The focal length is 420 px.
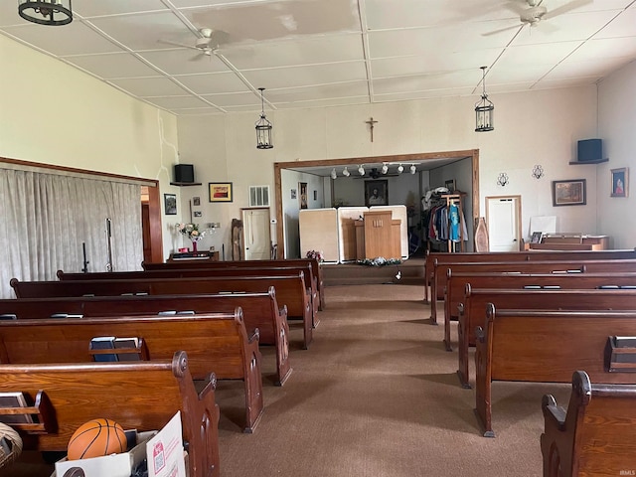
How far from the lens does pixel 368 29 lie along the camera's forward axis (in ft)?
16.4

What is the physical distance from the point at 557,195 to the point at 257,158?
6.00m

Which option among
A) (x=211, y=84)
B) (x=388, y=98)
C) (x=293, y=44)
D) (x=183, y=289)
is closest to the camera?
(x=183, y=289)

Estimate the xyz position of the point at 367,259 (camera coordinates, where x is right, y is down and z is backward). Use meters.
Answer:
(1.04, 0.45, -8.88)

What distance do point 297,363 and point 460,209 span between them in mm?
6244

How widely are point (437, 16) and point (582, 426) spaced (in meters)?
4.54

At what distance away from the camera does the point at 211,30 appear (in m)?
4.82

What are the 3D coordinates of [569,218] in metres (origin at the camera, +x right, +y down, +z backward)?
(4.79, -0.39, -7.95)

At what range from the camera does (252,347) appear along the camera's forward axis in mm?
2850

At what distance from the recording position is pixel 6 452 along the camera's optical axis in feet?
5.49

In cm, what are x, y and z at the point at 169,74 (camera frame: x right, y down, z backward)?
(-224, -248, -630)

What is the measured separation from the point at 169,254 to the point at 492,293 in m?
6.94

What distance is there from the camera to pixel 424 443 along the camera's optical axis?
2.54 metres

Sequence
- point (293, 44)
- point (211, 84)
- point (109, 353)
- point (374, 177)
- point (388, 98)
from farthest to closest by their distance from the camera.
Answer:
point (374, 177) > point (388, 98) > point (211, 84) > point (293, 44) > point (109, 353)

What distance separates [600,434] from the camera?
60.7 inches

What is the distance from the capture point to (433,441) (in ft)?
8.38

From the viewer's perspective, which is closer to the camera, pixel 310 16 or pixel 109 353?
pixel 109 353

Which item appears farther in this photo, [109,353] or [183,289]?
[183,289]

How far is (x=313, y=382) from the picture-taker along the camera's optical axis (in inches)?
138

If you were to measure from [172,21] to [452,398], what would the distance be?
466 centimetres

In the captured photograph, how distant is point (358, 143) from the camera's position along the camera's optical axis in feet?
28.2

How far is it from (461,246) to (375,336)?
197 inches

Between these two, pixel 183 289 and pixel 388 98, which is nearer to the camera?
pixel 183 289
